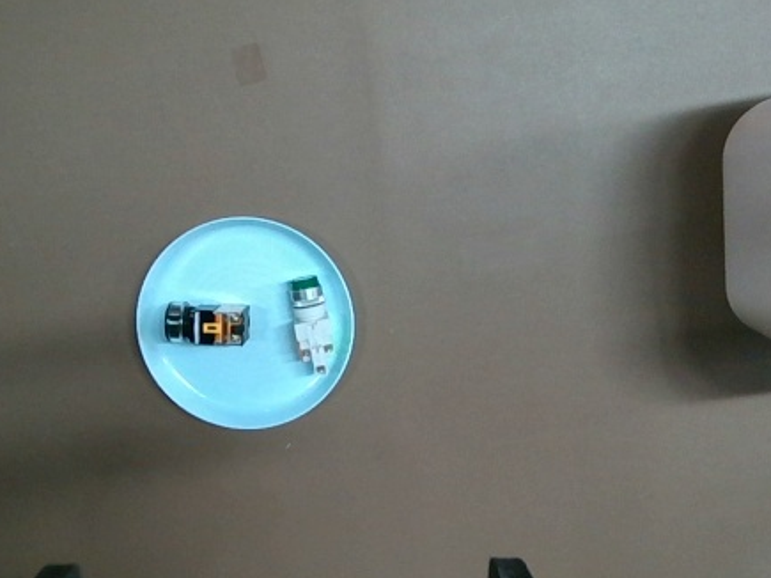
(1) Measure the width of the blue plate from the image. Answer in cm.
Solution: Probably around 18.5 cm.
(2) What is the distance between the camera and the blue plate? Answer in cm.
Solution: Roughly 58.7 cm from the viewpoint.
